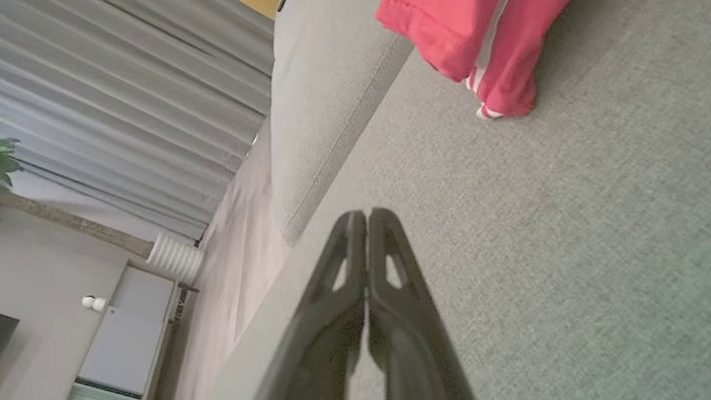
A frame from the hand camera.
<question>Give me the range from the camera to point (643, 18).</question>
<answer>That's 190 mm.</answer>
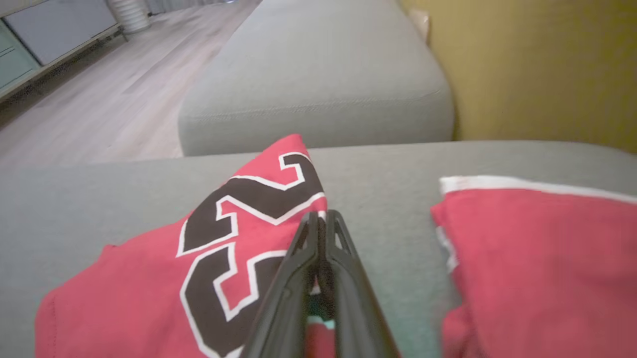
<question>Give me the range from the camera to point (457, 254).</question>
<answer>That's 142 mm.</answer>
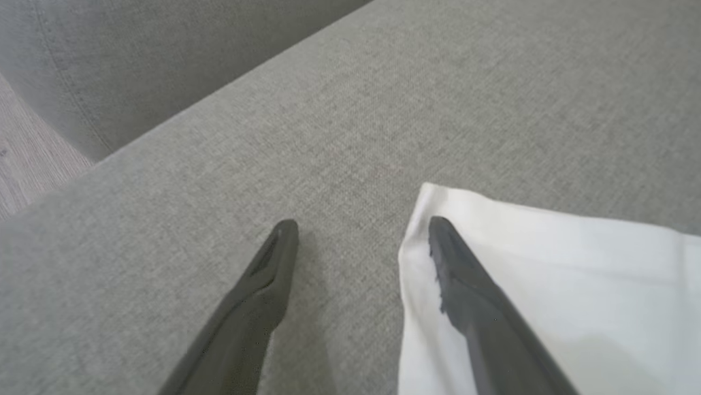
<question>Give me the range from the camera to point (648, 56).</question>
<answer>That's 136 mm.</answer>
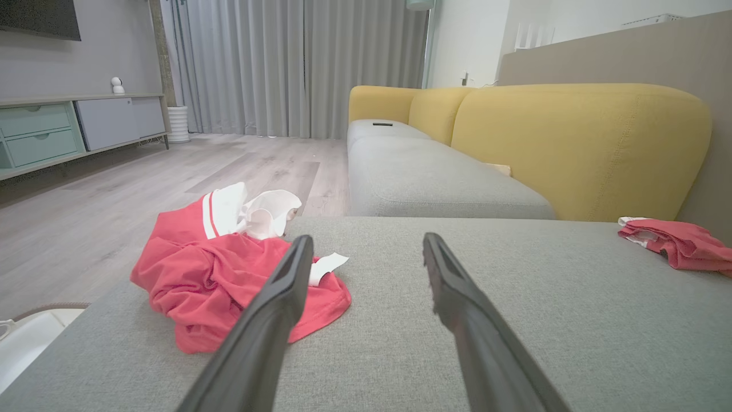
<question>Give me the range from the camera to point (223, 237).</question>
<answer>That's 312 mm.</answer>
